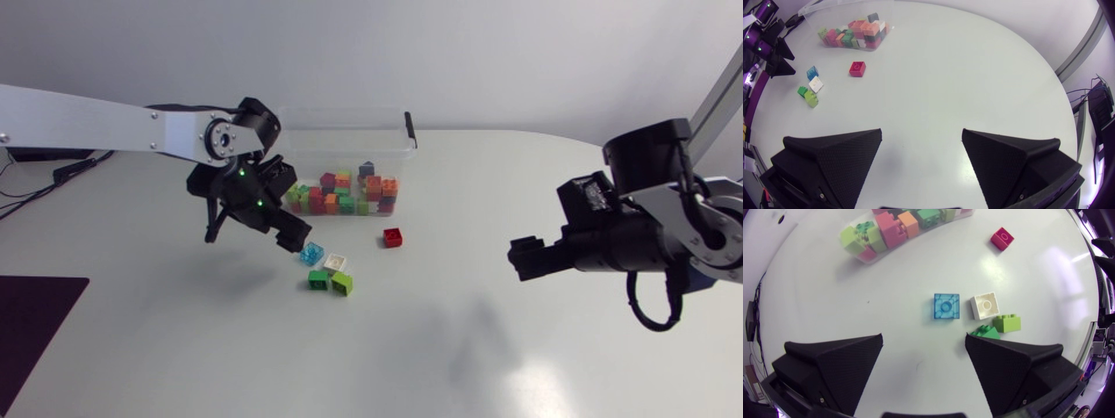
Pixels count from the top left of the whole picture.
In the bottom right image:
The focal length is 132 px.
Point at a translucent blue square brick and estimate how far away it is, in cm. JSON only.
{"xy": [947, 306], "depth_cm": 16.0}
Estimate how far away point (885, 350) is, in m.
0.177
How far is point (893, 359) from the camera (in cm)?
17.5
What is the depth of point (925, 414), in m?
0.160
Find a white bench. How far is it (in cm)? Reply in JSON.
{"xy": [830, 308], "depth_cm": 18.8}
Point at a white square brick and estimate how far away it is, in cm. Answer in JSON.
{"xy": [984, 305], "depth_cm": 16.0}
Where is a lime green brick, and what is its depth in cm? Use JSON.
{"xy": [1007, 323], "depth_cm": 14.5}
